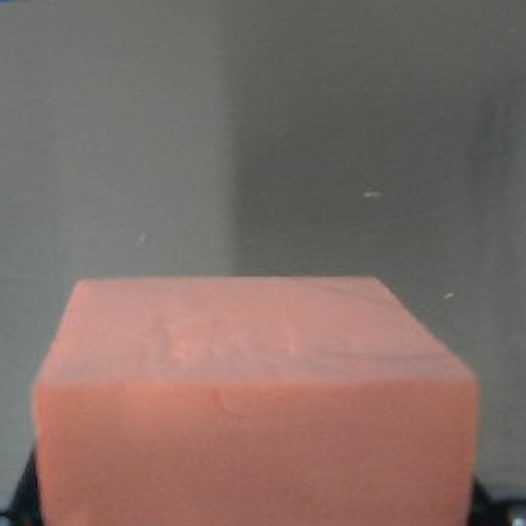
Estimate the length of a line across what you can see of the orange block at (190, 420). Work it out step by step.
Real size ≈ 5.9 cm
Edge pixels: (34, 420), (475, 420)
Size in the image = 475 - 34 = 441 px
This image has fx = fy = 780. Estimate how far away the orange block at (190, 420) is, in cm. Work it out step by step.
Depth = focal length · real size / size in the image = 780 · 5.9 / 441 = 10.4 cm
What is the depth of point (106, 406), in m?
0.101
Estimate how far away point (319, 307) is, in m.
0.144
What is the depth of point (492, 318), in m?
0.242
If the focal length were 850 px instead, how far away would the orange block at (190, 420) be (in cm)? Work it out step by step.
Depth = focal length · real size / size in the image = 850 · 5.9 / 441 = 11.4 cm
